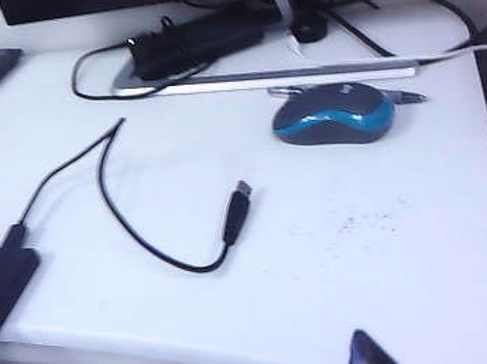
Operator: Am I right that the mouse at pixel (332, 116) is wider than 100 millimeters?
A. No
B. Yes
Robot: A. No
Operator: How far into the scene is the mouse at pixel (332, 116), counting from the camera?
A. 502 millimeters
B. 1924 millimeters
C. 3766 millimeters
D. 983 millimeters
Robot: A. 502 millimeters
